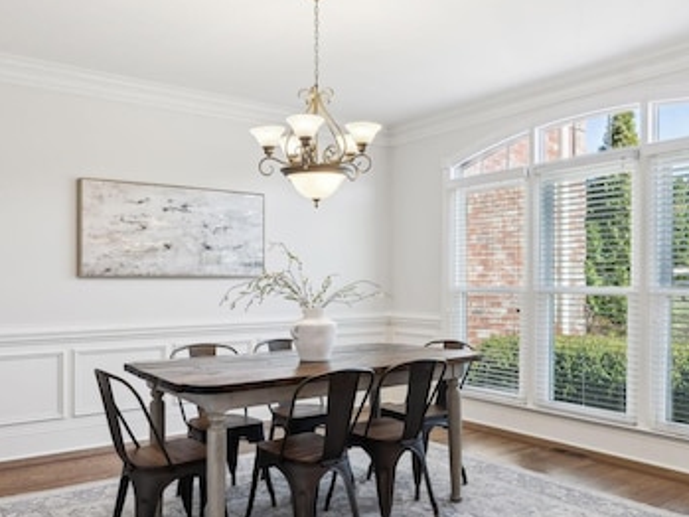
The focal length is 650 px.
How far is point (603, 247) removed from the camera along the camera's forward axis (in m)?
4.80

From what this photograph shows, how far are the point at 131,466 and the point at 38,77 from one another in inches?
119

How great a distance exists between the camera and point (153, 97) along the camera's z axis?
16.3 feet

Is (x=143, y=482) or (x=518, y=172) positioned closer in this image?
(x=143, y=482)

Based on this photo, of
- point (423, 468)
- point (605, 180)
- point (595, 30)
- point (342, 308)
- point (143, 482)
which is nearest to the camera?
point (143, 482)

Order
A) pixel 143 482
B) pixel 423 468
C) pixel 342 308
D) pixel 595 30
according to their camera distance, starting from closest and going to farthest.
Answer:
pixel 143 482
pixel 423 468
pixel 595 30
pixel 342 308

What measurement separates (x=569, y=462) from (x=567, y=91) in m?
2.69

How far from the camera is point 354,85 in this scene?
5052 millimetres

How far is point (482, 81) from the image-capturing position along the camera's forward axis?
4.99m

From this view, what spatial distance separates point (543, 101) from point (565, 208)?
2.75 feet

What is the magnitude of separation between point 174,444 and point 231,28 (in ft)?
7.94

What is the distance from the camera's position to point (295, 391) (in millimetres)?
2899

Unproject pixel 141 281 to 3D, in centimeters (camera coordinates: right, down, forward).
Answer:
(-157, 18, 489)

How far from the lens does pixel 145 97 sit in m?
4.93

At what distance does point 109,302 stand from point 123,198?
0.79m

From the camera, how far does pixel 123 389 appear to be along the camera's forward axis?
4.73 meters

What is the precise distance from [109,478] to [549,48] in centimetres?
394

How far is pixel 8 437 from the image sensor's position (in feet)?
14.0

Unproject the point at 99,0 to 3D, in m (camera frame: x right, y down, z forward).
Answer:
(-1.32, -1.38, 3.47)

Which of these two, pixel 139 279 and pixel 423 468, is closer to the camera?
pixel 423 468

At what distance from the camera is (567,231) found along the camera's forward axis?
506cm

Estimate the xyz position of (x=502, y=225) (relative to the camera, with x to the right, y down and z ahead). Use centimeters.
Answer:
(132, -27, 552)
